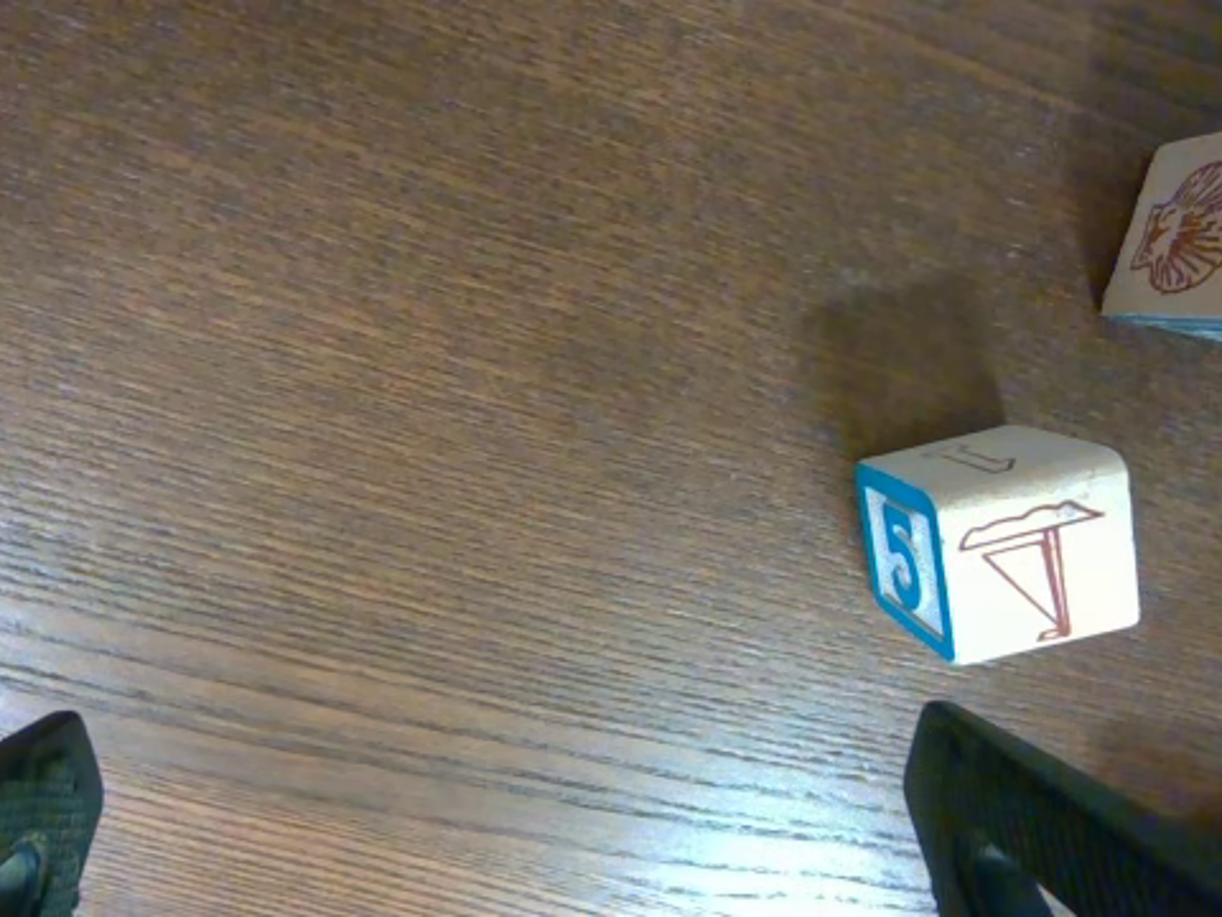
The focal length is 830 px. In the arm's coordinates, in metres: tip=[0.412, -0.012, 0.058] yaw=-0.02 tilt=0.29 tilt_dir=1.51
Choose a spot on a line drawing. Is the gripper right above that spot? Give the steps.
Line drawing: at (1019, 533)
Spot straight below the gripper: (499, 575)
Gap right in the image ≈ 0.082 m
Gap up in the image ≈ 0.018 m
Image right, in the arm's axes = (cos(yaw), sin(yaw)) = (cos(-0.02), sin(-0.02)) = (1.000, -0.020)
Image up, in the arm's axes = (-sin(yaw), cos(yaw)) = (0.020, 1.000)
Move = gap right × image right + gap up × image up = 0.082 × (1.000, -0.020) + 0.018 × (0.020, 1.000) = (0.082, 0.016) m
Goal = tip + move = (0.412, -0.012) + (0.082, 0.016) = (0.494, 0.004) m
Distance to move = √(0.082² + 0.016²) = 0.084 m
Lined up (within 0.02 m)? 0.084 ≥ 0.02, so no
